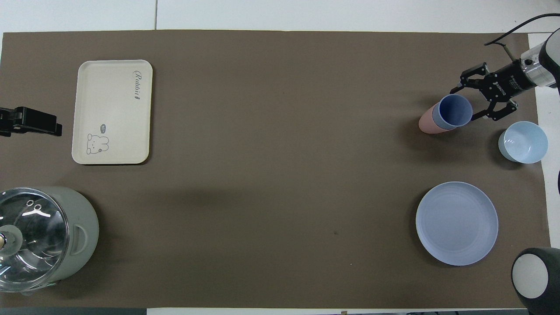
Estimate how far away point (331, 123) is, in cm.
87.2
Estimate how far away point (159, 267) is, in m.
0.818
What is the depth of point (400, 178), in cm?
85.0
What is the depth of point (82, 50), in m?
0.893
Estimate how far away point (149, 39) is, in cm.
89.3
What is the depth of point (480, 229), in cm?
82.9
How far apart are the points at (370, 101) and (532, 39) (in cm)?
52.8
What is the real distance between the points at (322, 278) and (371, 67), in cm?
62.1
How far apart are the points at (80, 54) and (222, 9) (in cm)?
44.1
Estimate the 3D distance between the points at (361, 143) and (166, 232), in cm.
60.7
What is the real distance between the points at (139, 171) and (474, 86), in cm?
91.4
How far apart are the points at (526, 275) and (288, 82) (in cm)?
68.5
